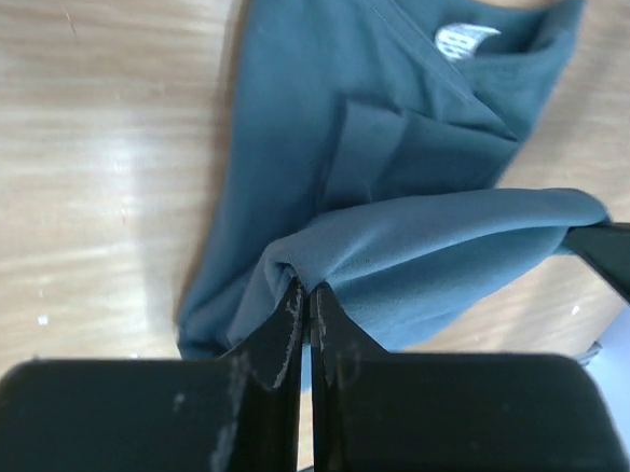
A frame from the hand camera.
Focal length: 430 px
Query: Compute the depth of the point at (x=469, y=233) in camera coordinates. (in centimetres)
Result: 18.4 cm
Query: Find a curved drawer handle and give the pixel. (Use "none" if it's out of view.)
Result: none
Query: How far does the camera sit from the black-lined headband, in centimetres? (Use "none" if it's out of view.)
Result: none
